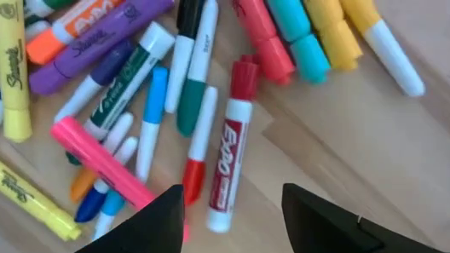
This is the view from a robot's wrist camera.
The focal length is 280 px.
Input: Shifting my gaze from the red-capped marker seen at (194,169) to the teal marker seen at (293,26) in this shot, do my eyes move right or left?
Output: right
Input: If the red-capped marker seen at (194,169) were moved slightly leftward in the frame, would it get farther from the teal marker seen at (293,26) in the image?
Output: yes
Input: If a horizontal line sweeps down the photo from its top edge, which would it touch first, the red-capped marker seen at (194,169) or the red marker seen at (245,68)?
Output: the red marker
